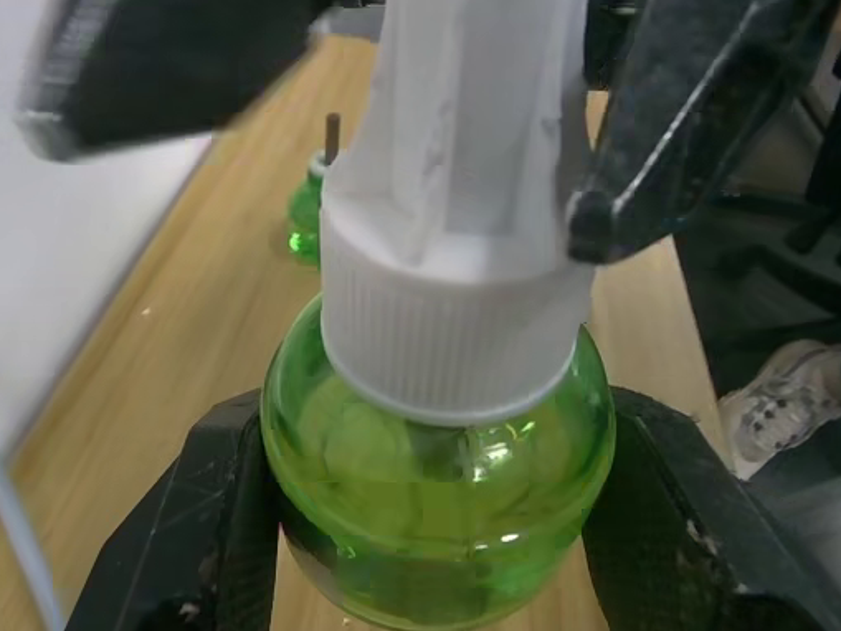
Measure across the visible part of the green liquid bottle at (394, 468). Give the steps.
True size: about 3.6 cm
Endpoints: (266, 452), (597, 494)
Apparent size = sqrt((597 - 266)^2 + (494 - 452)^2) = 334 px
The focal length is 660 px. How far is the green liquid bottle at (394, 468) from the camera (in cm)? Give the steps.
Depth = focal length * true size / apparent size = 660 * 3.6 / 334 = 7.1 cm
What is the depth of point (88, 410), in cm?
30.6
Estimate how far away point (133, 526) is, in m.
0.06
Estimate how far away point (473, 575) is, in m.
0.07
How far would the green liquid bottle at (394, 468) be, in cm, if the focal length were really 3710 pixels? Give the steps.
Depth = focal length * true size / apparent size = 3710 * 3.6 / 334 = 40.0 cm
